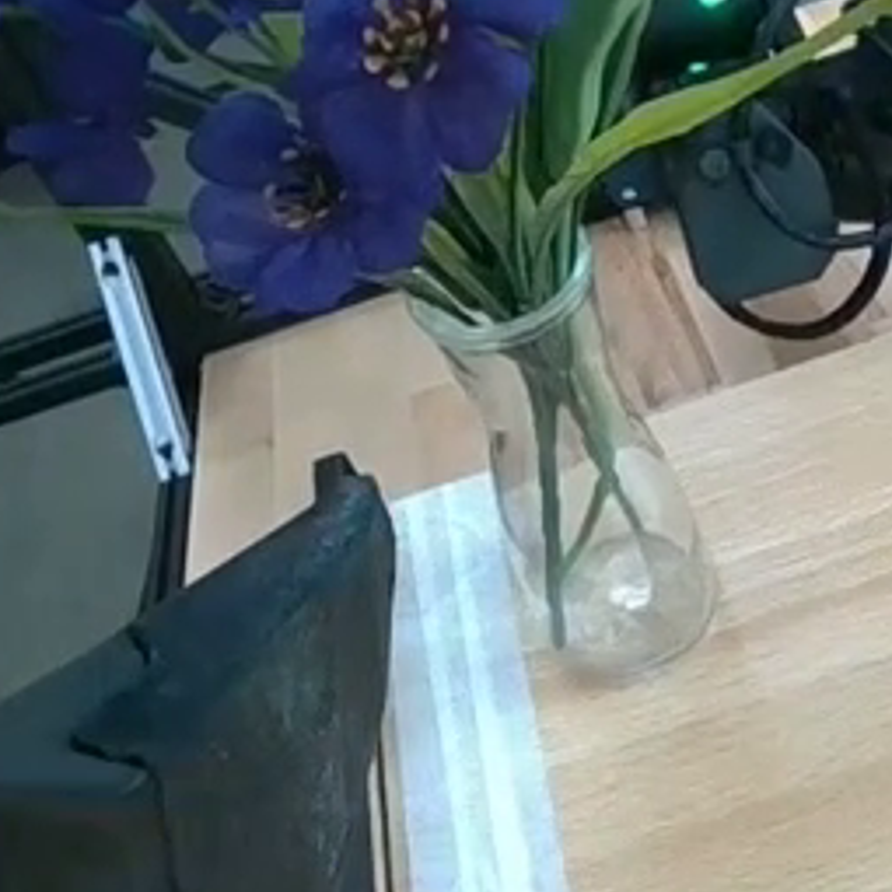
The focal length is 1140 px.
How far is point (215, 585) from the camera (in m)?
0.081
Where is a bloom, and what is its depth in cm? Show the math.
Pixel: (302, 225)
Endpoints: (196, 169), (397, 268)
Apparent size = sqrt((397 - 196)**2 + (268 - 169)**2) = 224 px
Actual size ~ 3.2 cm
Distance = focal length * actual size / apparent size = 1140 * 3.2 / 224 = 16.3 cm
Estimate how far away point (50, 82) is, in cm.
17.6
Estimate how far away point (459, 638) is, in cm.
37.0
